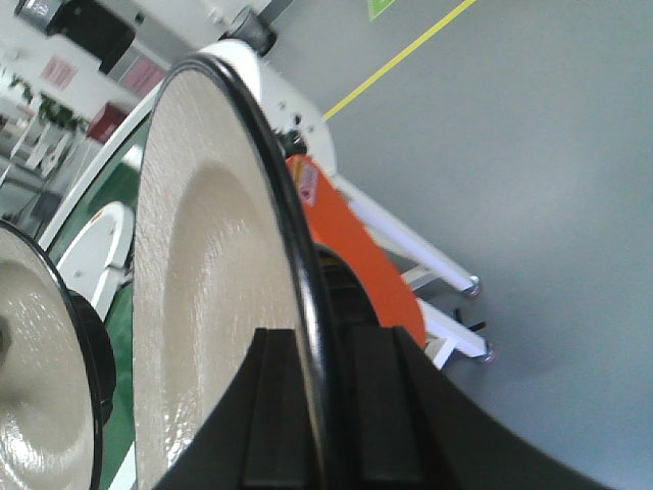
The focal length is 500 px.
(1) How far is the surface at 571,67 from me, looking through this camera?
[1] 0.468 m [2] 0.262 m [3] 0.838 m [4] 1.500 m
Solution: [4]
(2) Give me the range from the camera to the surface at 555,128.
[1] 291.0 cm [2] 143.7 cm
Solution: [2]
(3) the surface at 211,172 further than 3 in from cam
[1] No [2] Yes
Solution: [2]
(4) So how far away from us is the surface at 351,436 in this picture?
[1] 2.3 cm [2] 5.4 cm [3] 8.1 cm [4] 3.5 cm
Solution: [3]
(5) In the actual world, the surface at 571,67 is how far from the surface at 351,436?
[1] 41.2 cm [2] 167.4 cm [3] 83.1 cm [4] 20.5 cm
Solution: [2]
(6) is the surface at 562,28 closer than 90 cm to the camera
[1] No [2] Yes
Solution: [1]
